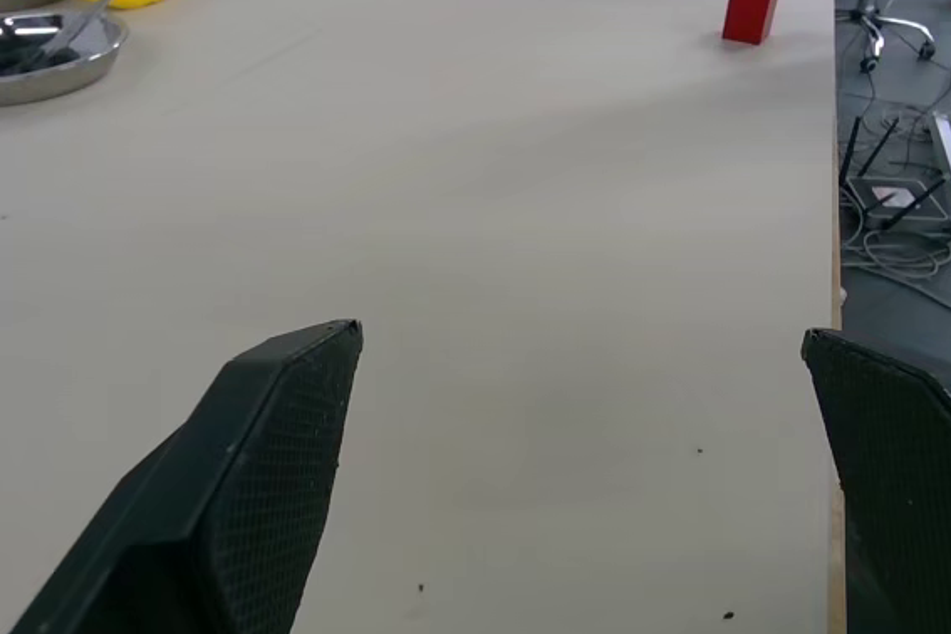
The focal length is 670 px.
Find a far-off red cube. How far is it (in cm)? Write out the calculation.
Pixel: (752, 10)
Endpoints: (726, 6), (774, 15)
Span in pixels = √((774 - 726)² + (15 - 6)²) = 49 px
Actual span ≈ 3.8 cm
Depth = focal length × actual span / span in pixels = 670 × 3.8 / 49 = 52.0 cm
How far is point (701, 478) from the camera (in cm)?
20.4
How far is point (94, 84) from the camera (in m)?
0.458
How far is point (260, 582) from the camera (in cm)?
6.7
